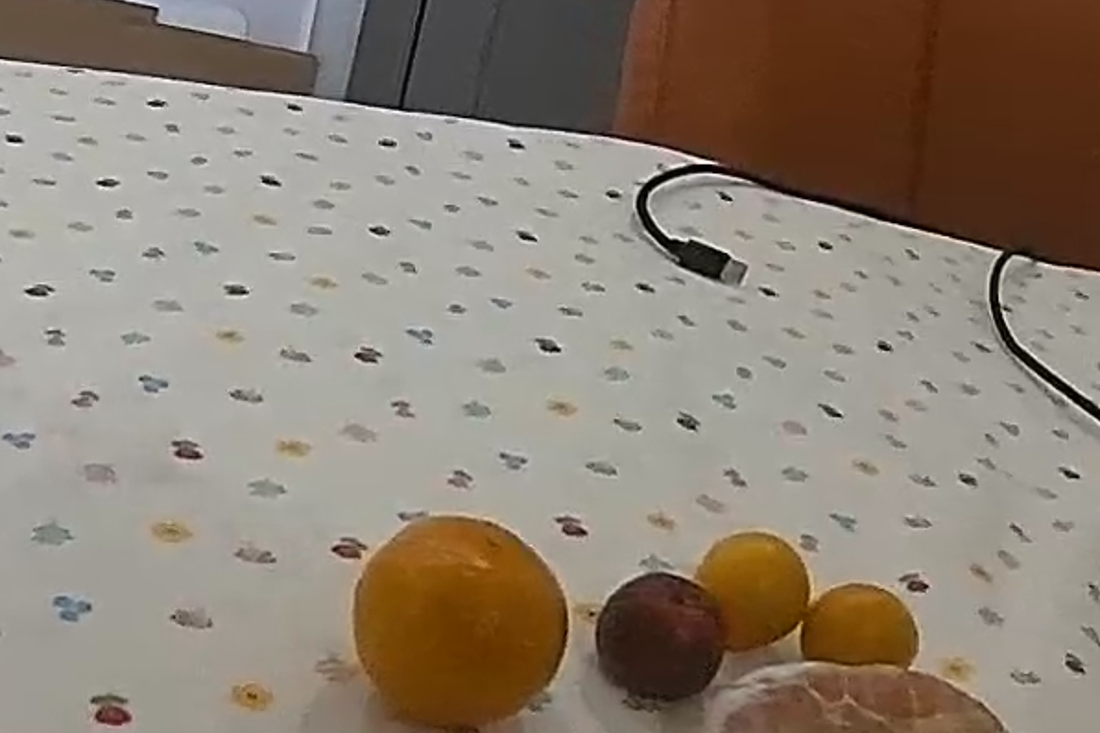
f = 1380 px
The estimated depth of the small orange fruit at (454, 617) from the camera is 9.1 inches.
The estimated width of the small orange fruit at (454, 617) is 1.5 inches.
